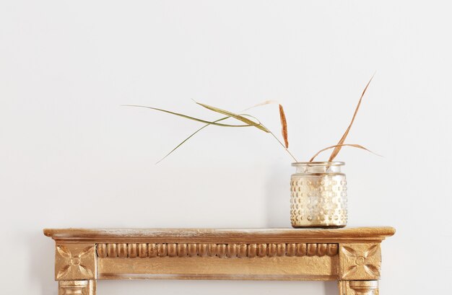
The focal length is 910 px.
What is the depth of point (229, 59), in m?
2.075
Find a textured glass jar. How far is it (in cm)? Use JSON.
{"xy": [318, 195], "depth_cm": 190.9}
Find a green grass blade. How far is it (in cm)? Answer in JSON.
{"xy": [197, 119], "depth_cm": 201.8}
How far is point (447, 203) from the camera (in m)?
1.992
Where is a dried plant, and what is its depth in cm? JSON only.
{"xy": [259, 125], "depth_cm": 196.4}
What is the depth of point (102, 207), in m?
2.077
